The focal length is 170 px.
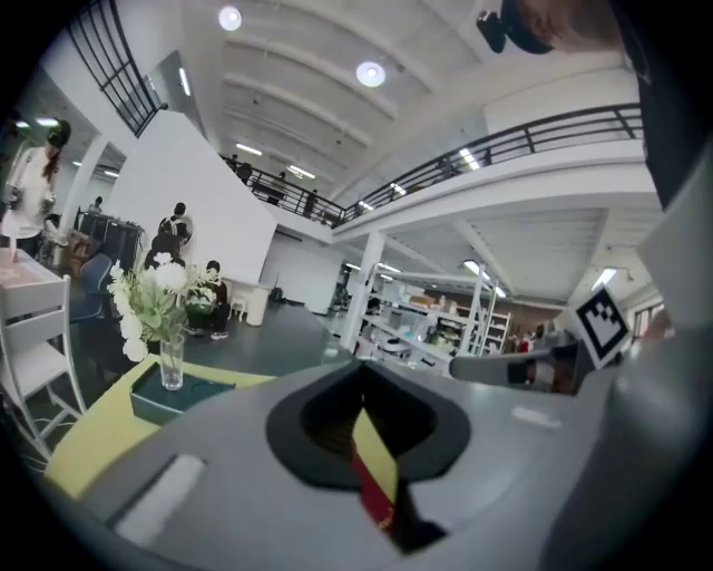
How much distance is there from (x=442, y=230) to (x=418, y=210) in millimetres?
905

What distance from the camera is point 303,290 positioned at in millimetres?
6001

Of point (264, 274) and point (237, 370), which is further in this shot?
point (264, 274)

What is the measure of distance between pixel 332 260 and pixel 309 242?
1136 mm

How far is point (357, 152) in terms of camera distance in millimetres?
5448

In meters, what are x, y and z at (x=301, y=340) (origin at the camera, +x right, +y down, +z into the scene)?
(-1.008, 1.100, 2.784)

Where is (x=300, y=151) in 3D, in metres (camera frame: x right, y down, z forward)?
(-2.394, -5.260, 5.747)

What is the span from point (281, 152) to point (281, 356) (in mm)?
7866

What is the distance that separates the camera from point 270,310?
3.932 meters

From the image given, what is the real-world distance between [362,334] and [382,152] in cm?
483.8

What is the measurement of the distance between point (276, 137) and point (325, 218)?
4080 millimetres

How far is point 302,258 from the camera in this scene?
585.1 centimetres

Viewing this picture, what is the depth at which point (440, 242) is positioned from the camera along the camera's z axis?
3.419 metres

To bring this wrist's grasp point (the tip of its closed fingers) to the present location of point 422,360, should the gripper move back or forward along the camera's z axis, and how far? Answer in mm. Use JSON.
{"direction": "forward", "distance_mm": 1535}

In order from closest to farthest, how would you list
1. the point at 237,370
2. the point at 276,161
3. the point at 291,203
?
the point at 237,370 → the point at 291,203 → the point at 276,161

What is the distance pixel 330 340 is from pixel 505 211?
347.1 cm

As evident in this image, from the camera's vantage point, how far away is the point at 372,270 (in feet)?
10.233

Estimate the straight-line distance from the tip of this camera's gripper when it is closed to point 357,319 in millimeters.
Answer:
3045

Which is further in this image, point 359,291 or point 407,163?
point 407,163

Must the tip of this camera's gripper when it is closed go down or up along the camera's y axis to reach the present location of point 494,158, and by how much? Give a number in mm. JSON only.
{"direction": "up", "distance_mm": 1796}

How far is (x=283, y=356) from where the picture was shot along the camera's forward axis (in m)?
2.021

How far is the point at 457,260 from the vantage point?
4.119 meters

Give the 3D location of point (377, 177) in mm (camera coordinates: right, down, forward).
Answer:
(798, -4297, 6516)

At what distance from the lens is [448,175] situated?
218.4 centimetres

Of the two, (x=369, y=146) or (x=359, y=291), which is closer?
(x=359, y=291)

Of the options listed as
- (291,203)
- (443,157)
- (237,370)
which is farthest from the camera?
(291,203)

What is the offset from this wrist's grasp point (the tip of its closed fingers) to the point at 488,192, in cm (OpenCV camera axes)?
(138.6, -97.8, 130.7)
